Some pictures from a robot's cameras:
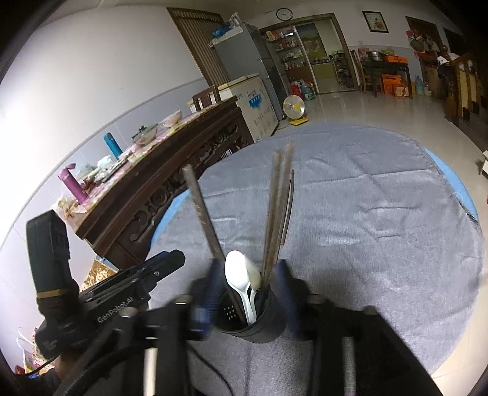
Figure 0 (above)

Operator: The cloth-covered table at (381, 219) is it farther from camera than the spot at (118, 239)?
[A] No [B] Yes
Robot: A
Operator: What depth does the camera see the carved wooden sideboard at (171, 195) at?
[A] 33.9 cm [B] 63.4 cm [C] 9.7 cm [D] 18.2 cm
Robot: B
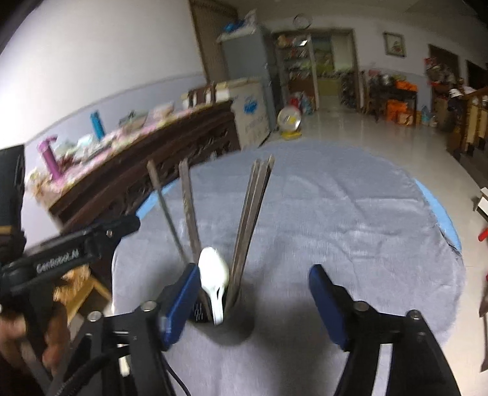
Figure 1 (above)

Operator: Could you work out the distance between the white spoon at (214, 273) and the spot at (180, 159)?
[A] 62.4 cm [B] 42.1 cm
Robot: A
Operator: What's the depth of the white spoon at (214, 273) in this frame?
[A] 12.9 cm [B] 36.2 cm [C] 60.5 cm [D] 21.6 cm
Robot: D
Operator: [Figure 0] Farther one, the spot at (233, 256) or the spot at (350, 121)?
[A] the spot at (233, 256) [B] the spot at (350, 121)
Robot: B
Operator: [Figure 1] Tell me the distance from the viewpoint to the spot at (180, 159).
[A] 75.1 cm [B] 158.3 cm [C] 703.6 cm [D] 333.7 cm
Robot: A
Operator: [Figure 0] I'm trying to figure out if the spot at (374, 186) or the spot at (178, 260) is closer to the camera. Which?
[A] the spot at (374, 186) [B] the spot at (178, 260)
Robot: B
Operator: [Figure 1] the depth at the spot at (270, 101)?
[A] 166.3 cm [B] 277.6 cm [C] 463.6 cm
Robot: B
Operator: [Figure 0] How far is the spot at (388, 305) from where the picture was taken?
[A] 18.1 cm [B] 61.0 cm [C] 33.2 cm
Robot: A
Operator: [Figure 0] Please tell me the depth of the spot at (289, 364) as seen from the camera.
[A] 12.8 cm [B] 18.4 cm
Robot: B
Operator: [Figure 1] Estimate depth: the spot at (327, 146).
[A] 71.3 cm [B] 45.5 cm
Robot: A
